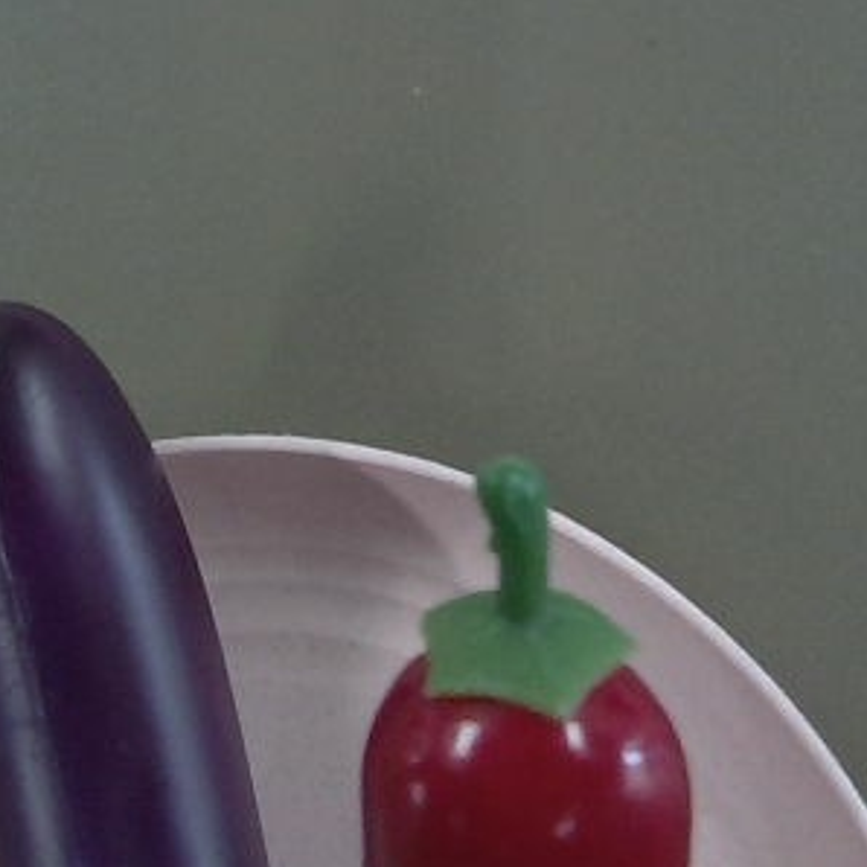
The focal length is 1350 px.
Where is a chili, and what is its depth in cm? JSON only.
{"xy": [525, 810], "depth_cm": 14.0}
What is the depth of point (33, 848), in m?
0.176
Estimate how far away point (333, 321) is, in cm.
26.5
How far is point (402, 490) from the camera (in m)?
0.227
